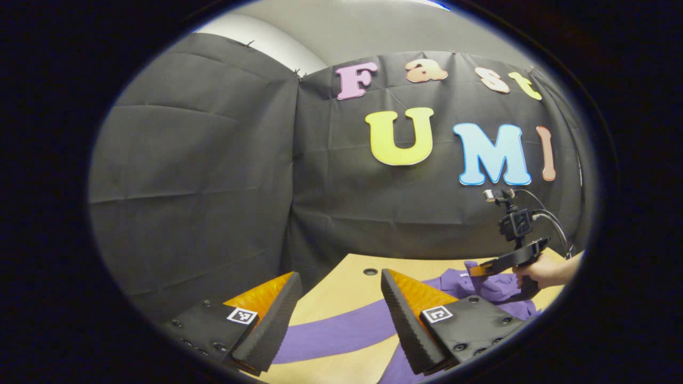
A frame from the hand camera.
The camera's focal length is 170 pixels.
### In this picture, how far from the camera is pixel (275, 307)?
0.080 m

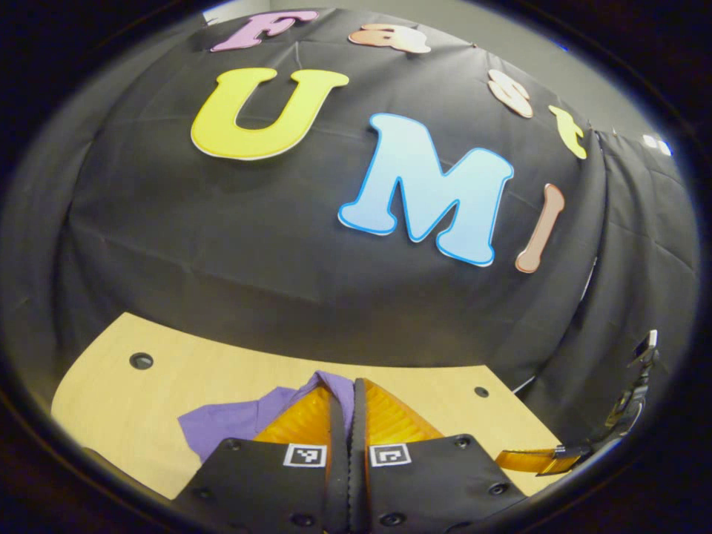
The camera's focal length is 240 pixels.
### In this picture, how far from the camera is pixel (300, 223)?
0.476 m

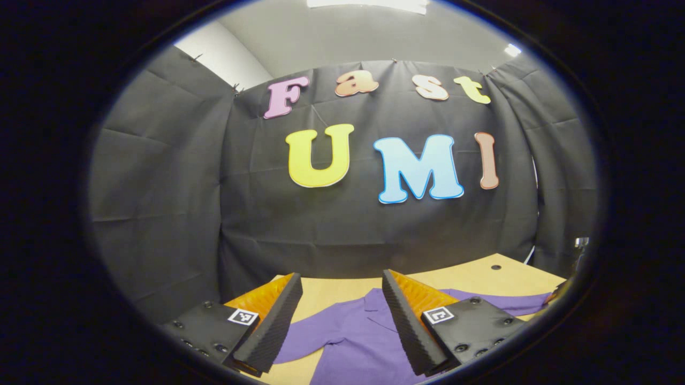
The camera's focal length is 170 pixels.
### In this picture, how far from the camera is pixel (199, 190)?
0.772 m

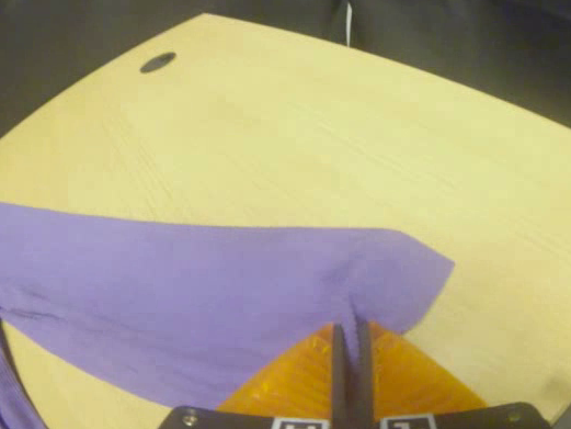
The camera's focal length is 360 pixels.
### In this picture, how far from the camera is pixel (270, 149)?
0.222 m

